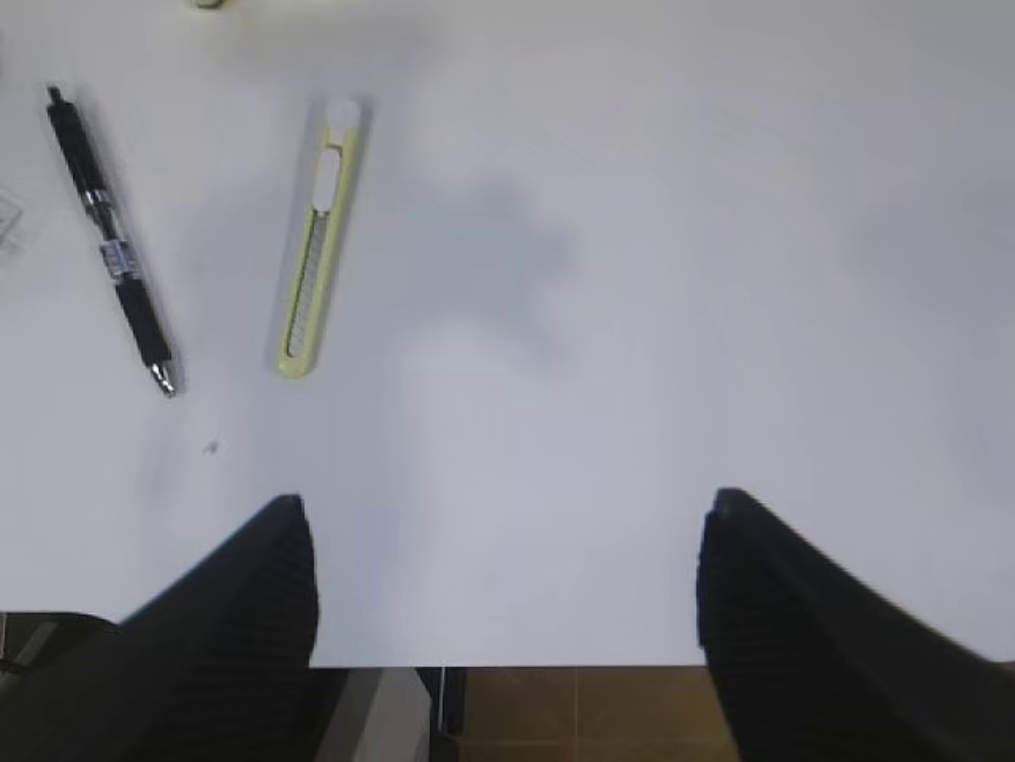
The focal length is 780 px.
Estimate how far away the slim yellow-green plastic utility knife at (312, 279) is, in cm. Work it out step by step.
True size ≈ 12.4 cm
Edge pixels: (294, 376), (346, 102)
Size in the image = √((346 - 294)² + (376 - 102)²) = 279 px
Distance = focal length × true size / size in the image = 780 × 12.4 / 279 = 34.7 cm
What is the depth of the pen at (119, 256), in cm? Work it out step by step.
True size ≈ 14.3 cm
Edge pixels: (54, 88), (173, 396)
Size in the image = √((173 - 54)² + (396 - 88)²) = 330 px
Distance = focal length × true size / size in the image = 780 × 14.3 / 330 = 33.8 cm
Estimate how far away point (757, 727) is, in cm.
9.8
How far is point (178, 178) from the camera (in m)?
0.353
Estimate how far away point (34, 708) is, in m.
0.067
